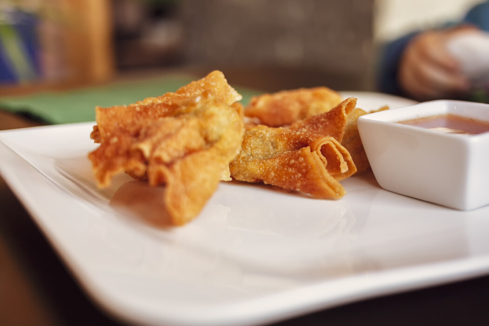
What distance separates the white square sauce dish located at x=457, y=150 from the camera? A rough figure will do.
36cm
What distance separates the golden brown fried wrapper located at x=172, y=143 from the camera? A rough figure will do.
34cm
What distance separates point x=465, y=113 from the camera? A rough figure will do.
43cm
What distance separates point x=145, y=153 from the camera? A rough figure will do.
34cm
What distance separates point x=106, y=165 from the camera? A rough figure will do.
35cm
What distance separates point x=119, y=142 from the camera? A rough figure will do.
35cm
